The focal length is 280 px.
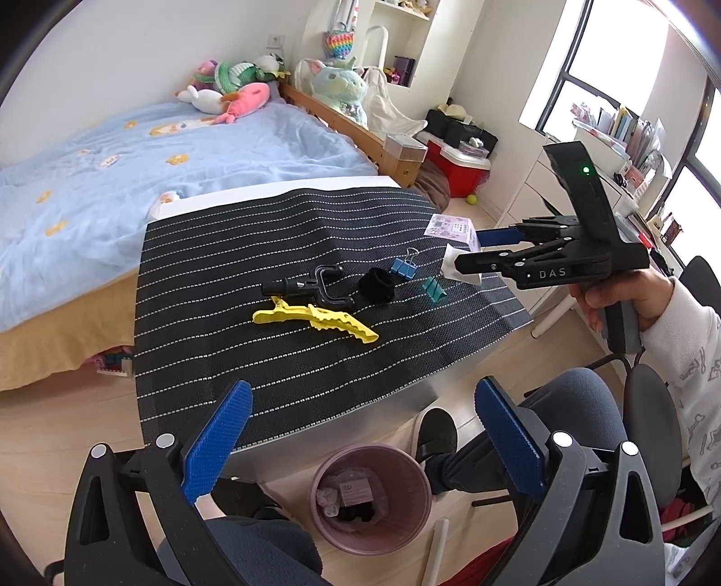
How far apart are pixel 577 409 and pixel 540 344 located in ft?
2.994

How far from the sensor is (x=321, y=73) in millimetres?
853

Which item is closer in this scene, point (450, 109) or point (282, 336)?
point (282, 336)

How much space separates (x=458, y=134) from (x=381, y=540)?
5.747 feet

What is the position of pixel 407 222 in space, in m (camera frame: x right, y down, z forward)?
(0.060, -0.116, 0.370)

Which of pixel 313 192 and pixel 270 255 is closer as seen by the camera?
pixel 270 255

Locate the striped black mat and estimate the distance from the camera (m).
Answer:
(216, 271), 0.251 m

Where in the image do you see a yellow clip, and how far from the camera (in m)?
(316, 318), 0.227 m

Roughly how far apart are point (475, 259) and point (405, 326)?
3.53 inches

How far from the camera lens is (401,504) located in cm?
46.3

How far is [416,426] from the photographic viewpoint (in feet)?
2.224

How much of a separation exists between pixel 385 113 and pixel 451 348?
1.364 metres

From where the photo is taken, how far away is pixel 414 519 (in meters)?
0.384

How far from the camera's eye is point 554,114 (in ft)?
3.688

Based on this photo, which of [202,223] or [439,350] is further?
[202,223]

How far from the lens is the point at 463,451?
434mm

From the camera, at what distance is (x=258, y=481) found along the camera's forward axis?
454 millimetres

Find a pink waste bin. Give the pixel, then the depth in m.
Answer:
[372, 496], 0.498 m

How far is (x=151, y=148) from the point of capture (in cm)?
56.0

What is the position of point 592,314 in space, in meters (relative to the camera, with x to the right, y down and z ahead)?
(0.209, 0.008, 0.190)
